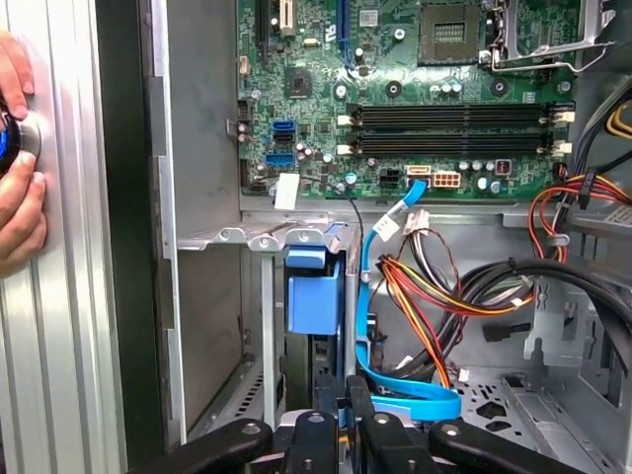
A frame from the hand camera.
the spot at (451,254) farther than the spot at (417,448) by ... 8.6 in
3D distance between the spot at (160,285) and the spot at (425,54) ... 9.5 in
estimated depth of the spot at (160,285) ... 6.8 in
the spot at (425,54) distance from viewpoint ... 11.1 in
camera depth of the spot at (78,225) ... 14.3 in
